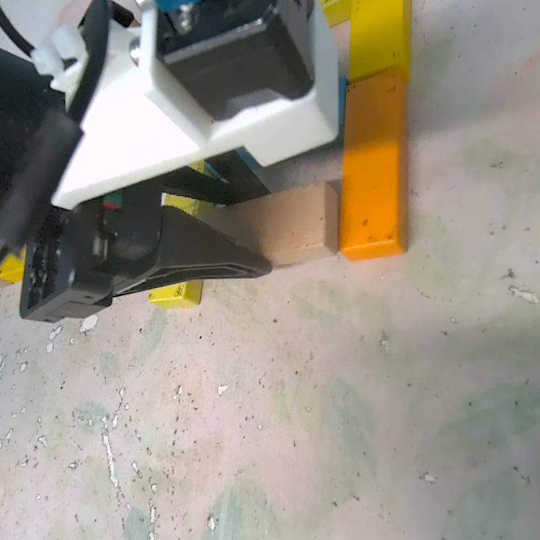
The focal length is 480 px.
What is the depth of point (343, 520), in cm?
20.8
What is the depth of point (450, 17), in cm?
24.5
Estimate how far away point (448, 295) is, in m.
0.21
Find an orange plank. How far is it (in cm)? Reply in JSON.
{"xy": [376, 97], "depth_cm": 23.9}
